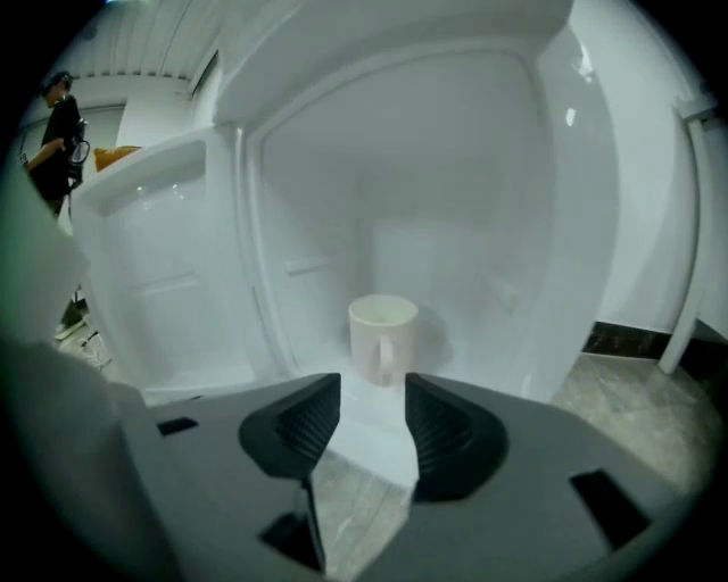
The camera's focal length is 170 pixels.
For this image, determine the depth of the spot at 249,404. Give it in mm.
56 mm.
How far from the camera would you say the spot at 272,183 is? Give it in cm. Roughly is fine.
14 cm.
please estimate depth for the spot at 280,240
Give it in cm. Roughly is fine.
17 cm.
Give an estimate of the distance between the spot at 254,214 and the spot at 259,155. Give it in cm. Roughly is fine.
6 cm.
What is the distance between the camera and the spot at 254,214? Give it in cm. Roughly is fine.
15 cm.
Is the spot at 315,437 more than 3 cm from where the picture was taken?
Yep.
